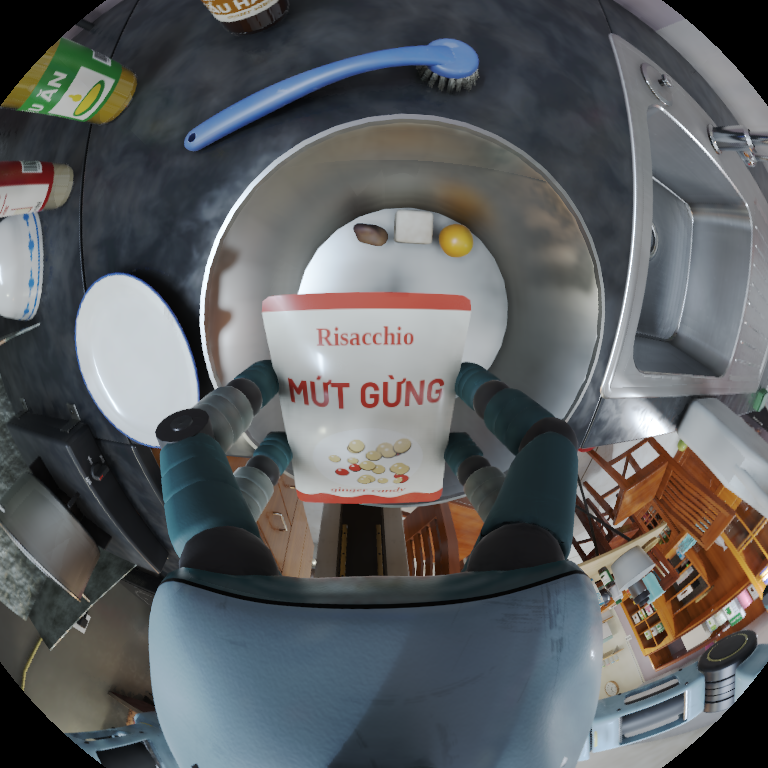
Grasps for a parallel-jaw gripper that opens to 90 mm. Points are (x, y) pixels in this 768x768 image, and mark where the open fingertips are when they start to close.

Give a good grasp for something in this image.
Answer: [[345, 57], [353, 107]]

